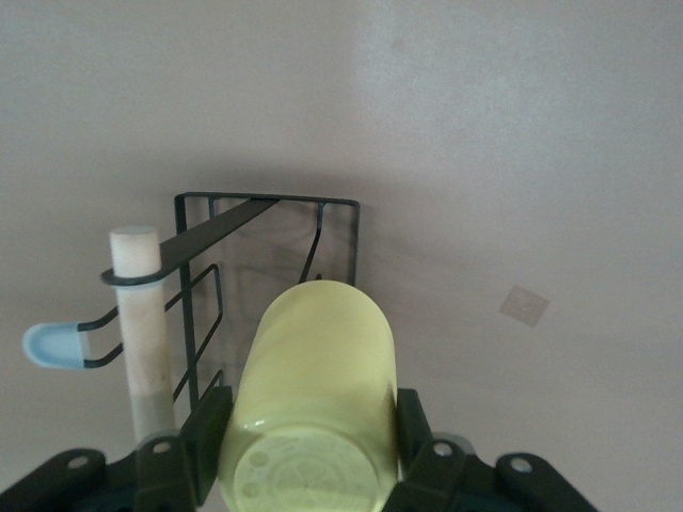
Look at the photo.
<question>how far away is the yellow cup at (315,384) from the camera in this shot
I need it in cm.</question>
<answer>~12.6 centimetres</answer>
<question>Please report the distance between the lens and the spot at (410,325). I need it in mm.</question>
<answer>~313 millimetres</answer>
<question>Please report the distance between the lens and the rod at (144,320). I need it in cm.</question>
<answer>~13.4 centimetres</answer>
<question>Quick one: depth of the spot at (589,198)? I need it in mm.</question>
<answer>~277 millimetres</answer>
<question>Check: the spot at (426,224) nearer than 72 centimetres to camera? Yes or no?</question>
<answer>Yes</answer>
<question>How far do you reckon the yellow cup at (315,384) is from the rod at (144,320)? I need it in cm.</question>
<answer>~6.0 centimetres</answer>
